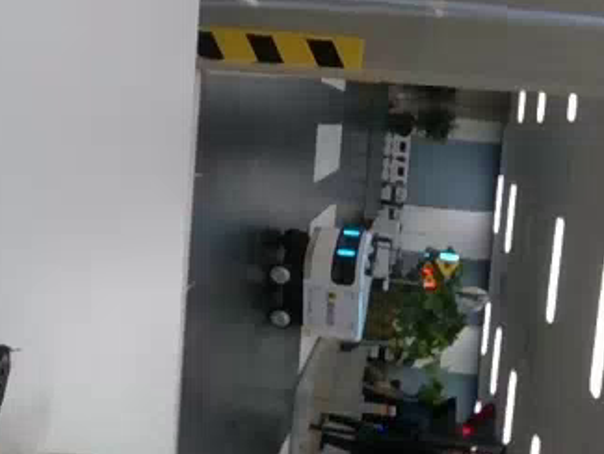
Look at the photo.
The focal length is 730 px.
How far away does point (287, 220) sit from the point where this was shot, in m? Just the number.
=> 5.706
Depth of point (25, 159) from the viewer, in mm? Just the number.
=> 383
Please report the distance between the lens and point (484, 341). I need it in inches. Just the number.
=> 395.0
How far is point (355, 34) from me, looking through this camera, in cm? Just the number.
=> 215.5
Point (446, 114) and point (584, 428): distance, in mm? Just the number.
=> 5279
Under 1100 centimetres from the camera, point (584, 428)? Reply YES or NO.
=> YES.
